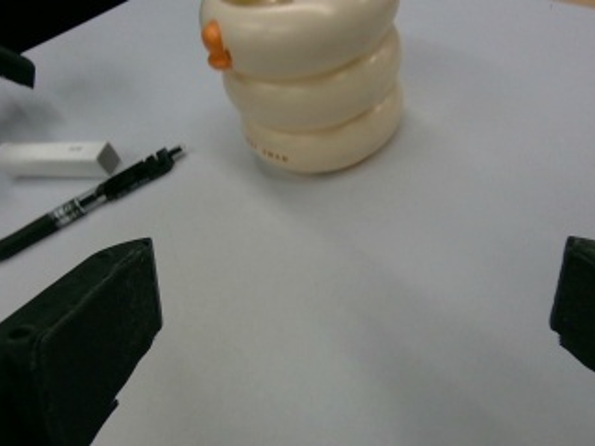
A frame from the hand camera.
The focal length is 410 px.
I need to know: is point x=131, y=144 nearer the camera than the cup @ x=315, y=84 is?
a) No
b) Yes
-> a
